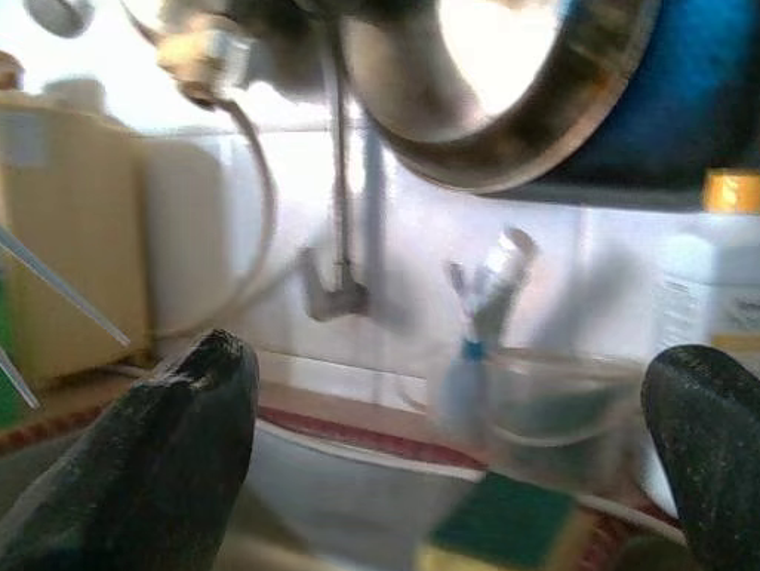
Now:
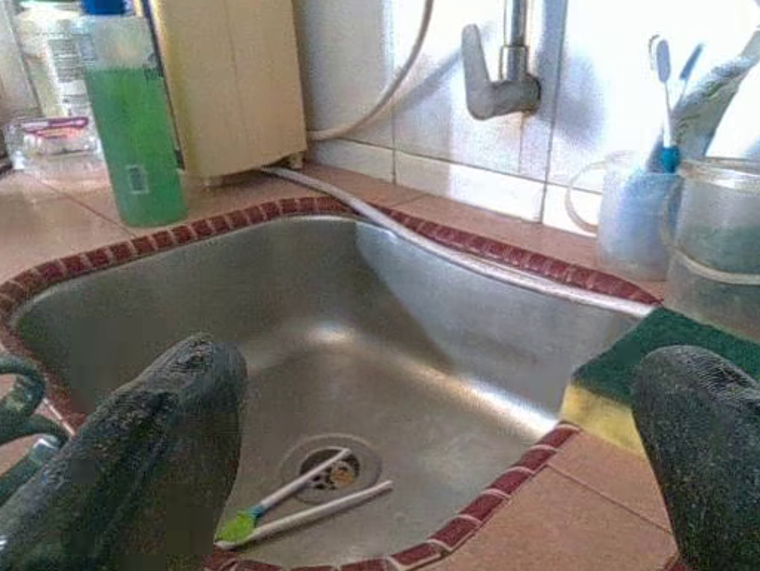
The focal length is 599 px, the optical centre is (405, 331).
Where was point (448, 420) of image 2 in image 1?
out of view
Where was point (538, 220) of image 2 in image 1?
[375, 402]
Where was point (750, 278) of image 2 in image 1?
[548, 441]
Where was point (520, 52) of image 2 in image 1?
[349, 268]
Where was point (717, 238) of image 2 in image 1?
[520, 411]
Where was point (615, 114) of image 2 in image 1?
[429, 315]
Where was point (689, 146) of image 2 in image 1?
[489, 341]
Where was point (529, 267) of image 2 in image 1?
[374, 446]
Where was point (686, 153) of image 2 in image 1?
[487, 347]
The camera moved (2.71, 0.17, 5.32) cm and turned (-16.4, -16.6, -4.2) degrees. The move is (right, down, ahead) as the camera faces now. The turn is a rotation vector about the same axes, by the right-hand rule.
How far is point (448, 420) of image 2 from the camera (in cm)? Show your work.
Match in image 1: out of view, so can't triangulate
Depth ≈ 54.6 cm
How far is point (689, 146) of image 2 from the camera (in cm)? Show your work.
Match in image 1: (489, 341)
Lens distortion: small
With the camera's turn undone = (489, 341) rotated by (16.4, 16.6, 4.2) degrees = (693, 171)
Shift in y = 171 - 146 = 25 px
Pixels from centre = 171 - 331 = -160 px
Depth = (focal length · move down - pixels from centre · move ahead) / shift = (599 · 0.17 - (-160) · 5.32) / 25 = (101.83 - (-851.2)) / 25 = 953.03 / 25 = 38.1 cm
